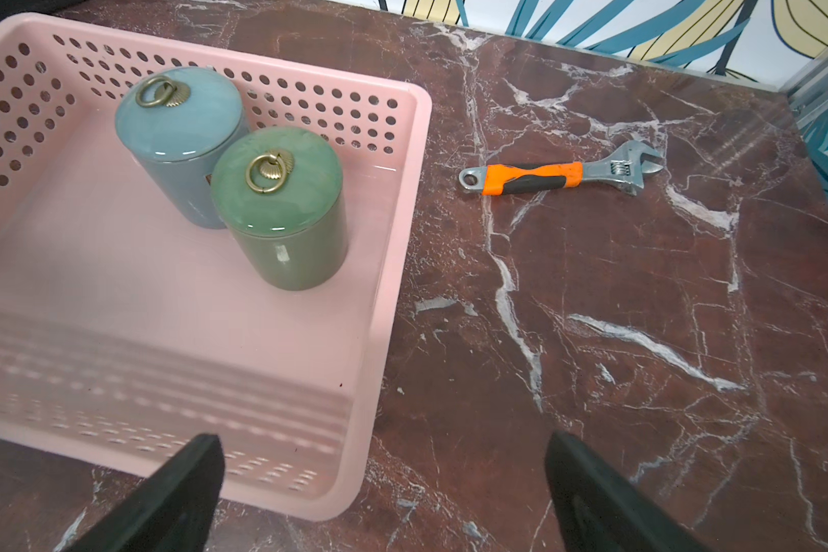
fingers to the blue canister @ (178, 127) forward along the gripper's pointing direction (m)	0.164
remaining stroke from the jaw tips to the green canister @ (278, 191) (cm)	12.9
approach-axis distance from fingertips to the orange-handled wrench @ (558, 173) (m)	0.254
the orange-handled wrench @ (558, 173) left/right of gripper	right
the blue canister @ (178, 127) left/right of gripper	left
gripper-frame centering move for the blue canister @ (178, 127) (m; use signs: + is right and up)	(-0.131, 0.058)
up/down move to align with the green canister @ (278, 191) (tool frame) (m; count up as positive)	0.030
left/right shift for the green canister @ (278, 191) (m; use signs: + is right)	-0.062
